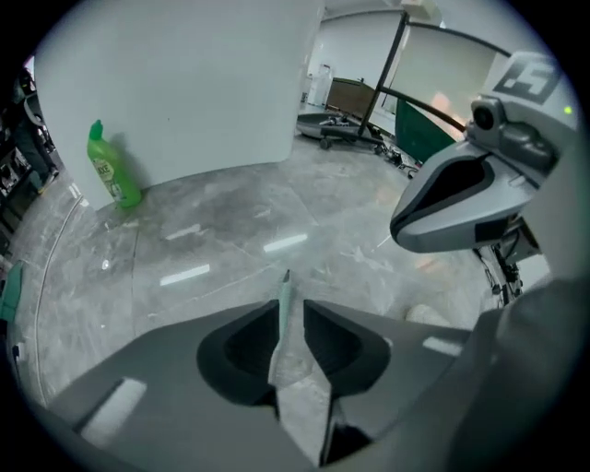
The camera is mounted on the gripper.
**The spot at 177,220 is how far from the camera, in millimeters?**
244

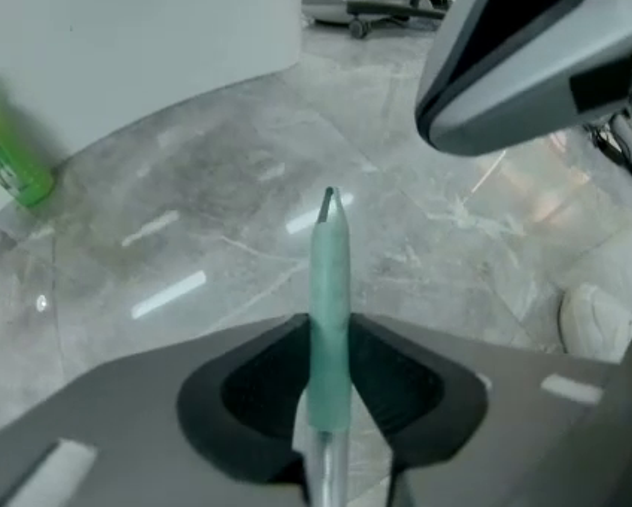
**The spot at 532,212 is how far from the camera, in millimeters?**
219

